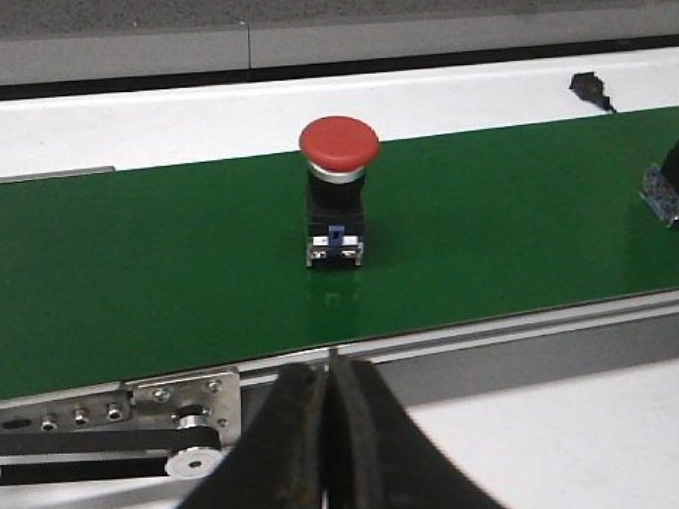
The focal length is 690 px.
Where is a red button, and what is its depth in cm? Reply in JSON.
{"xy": [339, 143], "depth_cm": 31.8}
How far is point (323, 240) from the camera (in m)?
0.35
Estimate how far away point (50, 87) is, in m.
0.58
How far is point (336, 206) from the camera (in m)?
0.34
